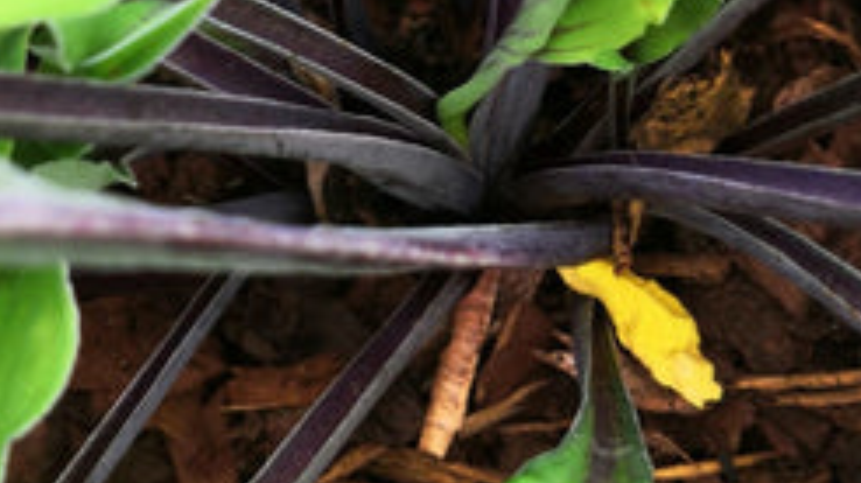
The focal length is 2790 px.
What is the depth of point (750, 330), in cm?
51.8
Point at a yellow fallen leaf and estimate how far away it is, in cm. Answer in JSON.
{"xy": [649, 327], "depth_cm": 47.1}
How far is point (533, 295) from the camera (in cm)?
51.8
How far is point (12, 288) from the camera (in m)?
0.411
